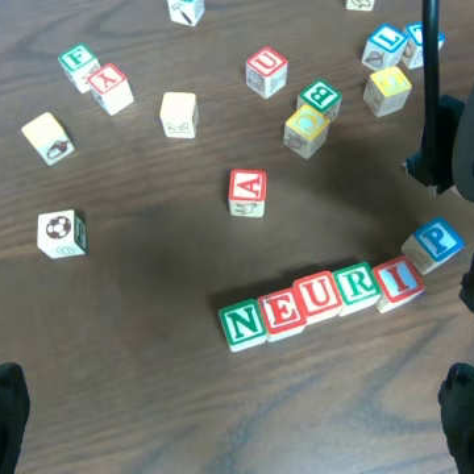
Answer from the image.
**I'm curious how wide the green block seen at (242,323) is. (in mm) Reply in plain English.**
In reality, the green block seen at (242,323) is 29 millimetres wide.

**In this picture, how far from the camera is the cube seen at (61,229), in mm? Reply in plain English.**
From where the picture was taken, the cube seen at (61,229) is about 349 millimetres away.

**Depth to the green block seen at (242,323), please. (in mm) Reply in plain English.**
The green block seen at (242,323) is at a depth of 315 millimetres.

